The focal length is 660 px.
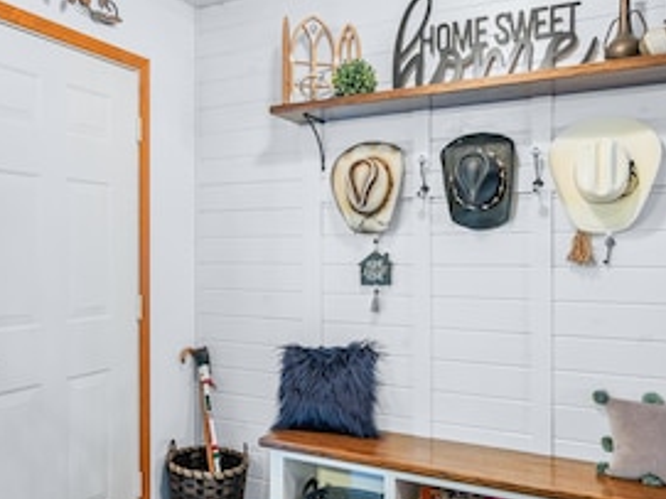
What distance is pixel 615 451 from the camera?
2.40 metres

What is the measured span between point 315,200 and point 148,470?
4.76 feet

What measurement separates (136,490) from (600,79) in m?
2.48

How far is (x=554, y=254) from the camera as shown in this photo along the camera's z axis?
2613 millimetres

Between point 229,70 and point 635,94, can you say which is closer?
point 635,94

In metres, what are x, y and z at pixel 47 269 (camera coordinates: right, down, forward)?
(-1.09, 0.07, 2.35)

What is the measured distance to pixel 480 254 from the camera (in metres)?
2.72

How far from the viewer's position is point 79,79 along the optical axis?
2.52 metres

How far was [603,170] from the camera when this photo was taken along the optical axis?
245 centimetres

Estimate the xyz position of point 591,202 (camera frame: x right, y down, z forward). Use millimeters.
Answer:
(909, -165, 2545)

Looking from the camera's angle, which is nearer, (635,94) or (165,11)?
(635,94)

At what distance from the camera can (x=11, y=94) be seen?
7.23 ft

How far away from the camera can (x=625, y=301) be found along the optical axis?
2517mm

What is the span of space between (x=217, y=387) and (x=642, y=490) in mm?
1813

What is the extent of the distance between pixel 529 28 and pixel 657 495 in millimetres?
1706

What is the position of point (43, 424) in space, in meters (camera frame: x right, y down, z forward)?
(-1.10, 0.66, 2.32)

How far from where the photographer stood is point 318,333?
299cm

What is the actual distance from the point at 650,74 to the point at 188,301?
6.95 feet

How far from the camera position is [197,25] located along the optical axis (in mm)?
3248

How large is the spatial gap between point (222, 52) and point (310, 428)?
6.02ft

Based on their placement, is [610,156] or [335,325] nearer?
[610,156]
